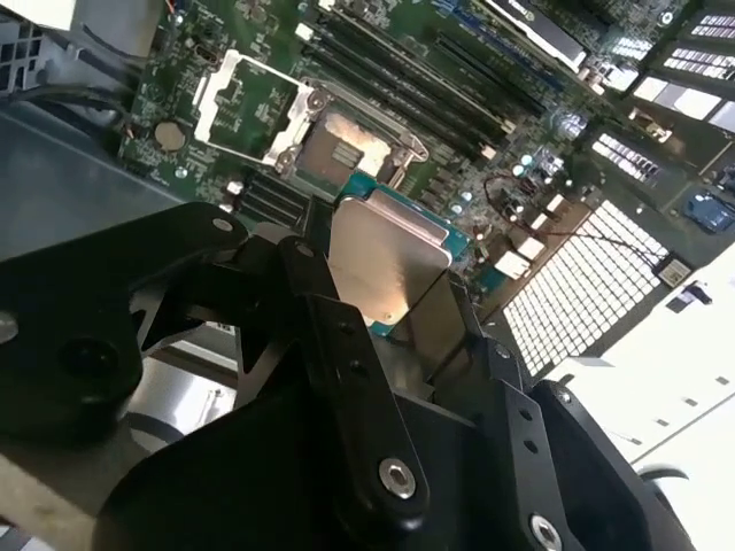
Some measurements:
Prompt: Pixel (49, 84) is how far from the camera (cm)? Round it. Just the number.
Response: 32

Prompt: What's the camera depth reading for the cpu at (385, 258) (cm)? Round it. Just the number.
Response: 15

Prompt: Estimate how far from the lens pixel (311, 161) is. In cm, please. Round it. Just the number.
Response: 33

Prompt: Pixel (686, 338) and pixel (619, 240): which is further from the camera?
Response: pixel (686, 338)

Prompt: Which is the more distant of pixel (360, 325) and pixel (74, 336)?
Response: pixel (360, 325)

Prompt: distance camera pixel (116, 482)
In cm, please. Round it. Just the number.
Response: 6

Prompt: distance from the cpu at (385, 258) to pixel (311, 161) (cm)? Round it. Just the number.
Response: 20

